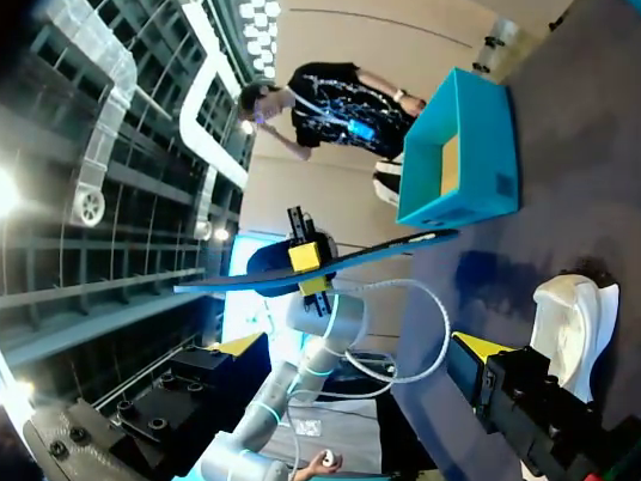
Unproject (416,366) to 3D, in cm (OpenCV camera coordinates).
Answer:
(30.2, 41.7, 70.8)

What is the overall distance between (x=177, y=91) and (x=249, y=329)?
4.59 metres

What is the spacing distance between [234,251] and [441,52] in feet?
7.89

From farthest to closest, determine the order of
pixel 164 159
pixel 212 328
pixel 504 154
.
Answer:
pixel 212 328 > pixel 164 159 > pixel 504 154

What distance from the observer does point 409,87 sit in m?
1.96

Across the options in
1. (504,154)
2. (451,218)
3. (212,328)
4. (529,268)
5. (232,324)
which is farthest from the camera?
(212,328)

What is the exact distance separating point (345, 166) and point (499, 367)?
2.13 metres

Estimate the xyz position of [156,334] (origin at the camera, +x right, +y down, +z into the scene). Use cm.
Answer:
(-372.4, 198.8, 442.7)

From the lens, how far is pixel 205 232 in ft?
18.32

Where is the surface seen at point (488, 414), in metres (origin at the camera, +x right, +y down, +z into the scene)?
(0.057, 0.063, 0.059)

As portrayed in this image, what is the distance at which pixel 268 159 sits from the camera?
2082 mm

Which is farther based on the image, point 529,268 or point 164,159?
point 164,159

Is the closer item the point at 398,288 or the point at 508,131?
the point at 508,131

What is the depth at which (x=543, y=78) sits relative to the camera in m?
0.25

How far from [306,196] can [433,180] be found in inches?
57.00

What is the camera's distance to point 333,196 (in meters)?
2.08

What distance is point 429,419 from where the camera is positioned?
0.52 metres

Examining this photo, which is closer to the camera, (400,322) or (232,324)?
(232,324)

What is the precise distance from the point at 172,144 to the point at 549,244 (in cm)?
563.2

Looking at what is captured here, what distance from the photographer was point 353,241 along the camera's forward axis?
6.865 feet

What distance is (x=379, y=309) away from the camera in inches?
82.76

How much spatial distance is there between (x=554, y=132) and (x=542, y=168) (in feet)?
0.23

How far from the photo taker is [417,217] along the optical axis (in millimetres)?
585
